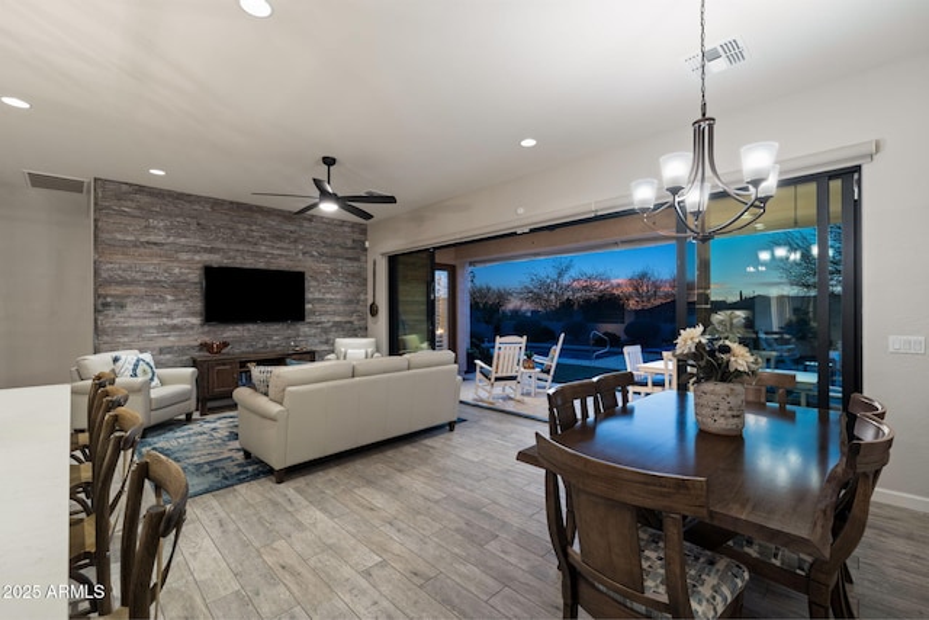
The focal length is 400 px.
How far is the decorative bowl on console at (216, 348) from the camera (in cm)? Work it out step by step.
Opposite edges: (199, 345), (229, 345)
Physical size ≈ 41.8 cm
Apparent size = 229 - 199 = 30 px
Depth = focal length * physical size / apparent size = 400 * 41.8 / 30 = 557.3 cm
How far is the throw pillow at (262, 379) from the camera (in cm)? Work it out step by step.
Opposite edges: (262, 365), (263, 394)
Physical size ≈ 25.5 cm
Apparent size = sqrt((263 - 262)^2 + (394 - 365)^2) = 29 px
Depth = focal length * physical size / apparent size = 400 * 25.5 / 29 = 351.7 cm
